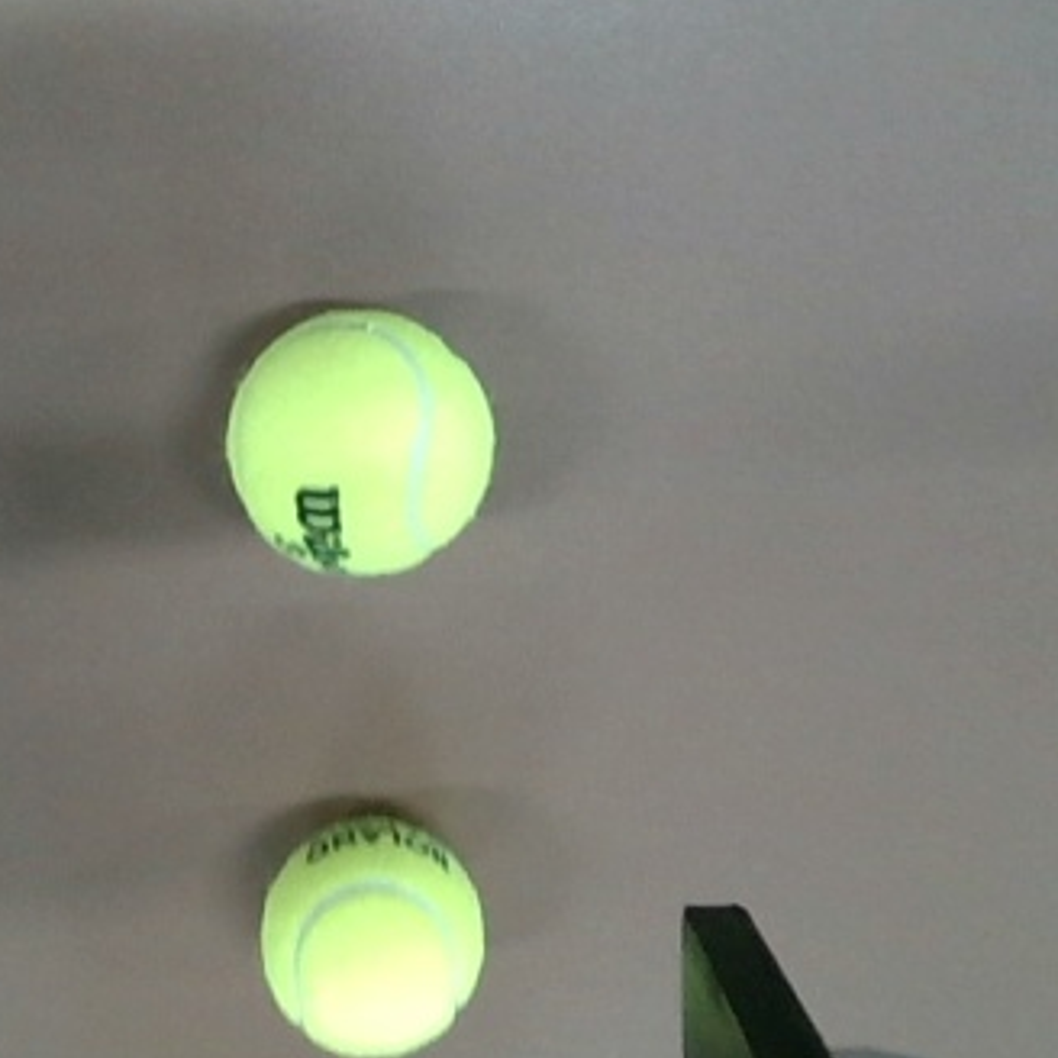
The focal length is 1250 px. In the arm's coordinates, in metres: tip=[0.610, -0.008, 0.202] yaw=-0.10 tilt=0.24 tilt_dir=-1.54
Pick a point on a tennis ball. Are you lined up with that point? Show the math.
Tennis ball: at (359, 437)
Spot straight below the gripper: (325, 520)
Offset right in the picture ≈ 0.008 m
Offset up in the picture ≈ 0.020 m
Picture right, in the arm's axes = (cos(yaw), sin(yaw)) = (cos(-0.10), sin(-0.10)) = (0.995, -0.100)
Picture up, in the arm's axes = (-sin(yaw), cos(yaw)) = (0.100, 0.995)
Move = offset right × picture right + offset up × picture up = 0.008 × (0.995, -0.100) + 0.020 × (0.100, 0.995) = (0.010, 0.019) m
New position = tip + move = (0.610, -0.008) + (0.010, 0.019) = (0.620, 0.011) m
Length of the move = √(0.010² + 0.019²) = 0.021 m
Lined up (within 0.02 m)? 0.021 ≥ 0.02, so no
